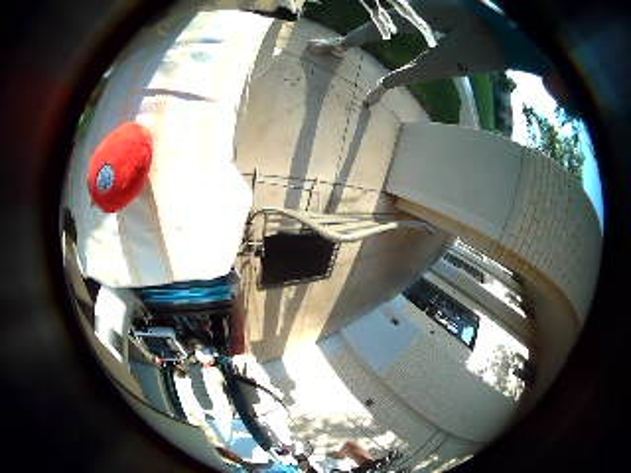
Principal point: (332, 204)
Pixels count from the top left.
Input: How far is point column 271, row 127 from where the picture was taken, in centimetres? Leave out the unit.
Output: 72
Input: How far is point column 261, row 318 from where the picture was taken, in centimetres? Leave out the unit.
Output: 125
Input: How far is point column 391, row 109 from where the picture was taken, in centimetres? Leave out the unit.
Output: 113
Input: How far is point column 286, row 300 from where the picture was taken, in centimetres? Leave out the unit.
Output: 135
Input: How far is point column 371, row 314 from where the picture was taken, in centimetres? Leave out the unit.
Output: 303
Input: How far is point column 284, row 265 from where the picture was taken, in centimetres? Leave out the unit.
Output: 60
